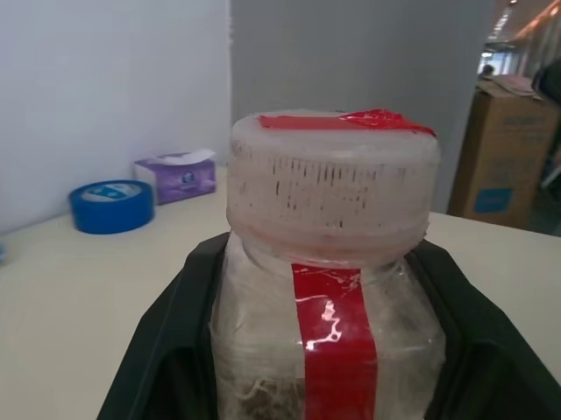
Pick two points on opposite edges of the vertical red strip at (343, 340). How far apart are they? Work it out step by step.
Real span ≈ 1.2 cm
Opposite edges: (302, 344), (373, 338)
Span in pixels = √((373 − 302)² + (344 − 338)²) = 71 px
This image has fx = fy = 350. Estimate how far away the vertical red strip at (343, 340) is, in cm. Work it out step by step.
Distance = focal length × real span ÷ span in pixels = 350 × 1.2 ÷ 71 = 5.9 cm
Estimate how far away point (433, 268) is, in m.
0.072
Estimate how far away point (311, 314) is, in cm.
6.0
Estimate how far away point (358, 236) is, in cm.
6.1
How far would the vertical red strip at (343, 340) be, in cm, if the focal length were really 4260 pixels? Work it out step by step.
Distance = focal length × real span ÷ span in pixels = 4260 × 1.2 ÷ 71 = 72.0 cm
